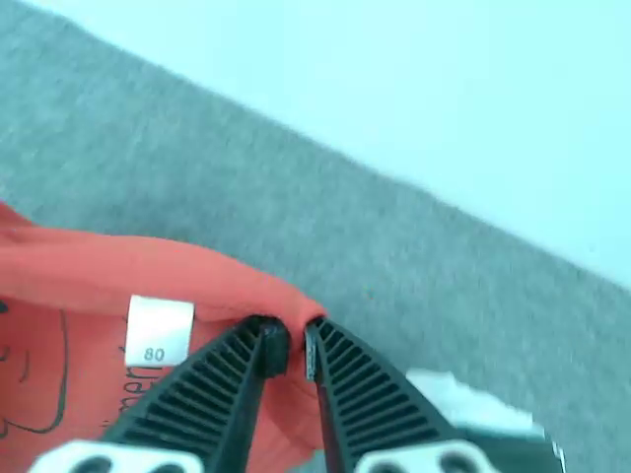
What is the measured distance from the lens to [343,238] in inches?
16.98

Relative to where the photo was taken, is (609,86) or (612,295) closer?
(609,86)

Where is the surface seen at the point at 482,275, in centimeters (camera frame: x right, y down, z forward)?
(17.5, 4.6, 45.9)

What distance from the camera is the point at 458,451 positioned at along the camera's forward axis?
2.80 inches

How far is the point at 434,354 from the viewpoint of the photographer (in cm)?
39.6

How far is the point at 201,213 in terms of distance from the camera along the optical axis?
0.403m

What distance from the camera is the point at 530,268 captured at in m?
0.485

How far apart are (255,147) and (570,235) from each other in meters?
0.371

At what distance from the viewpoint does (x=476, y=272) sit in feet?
1.504

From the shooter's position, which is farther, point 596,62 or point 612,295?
point 612,295

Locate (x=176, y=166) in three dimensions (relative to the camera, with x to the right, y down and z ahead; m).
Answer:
(-0.126, -0.061, 0.422)

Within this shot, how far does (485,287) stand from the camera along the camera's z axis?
0.452 metres

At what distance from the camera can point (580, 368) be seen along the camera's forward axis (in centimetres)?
43.7

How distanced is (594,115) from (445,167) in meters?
0.144

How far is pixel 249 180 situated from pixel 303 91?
115 millimetres

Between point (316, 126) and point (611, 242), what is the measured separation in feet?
1.189

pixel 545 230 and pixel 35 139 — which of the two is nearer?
pixel 35 139
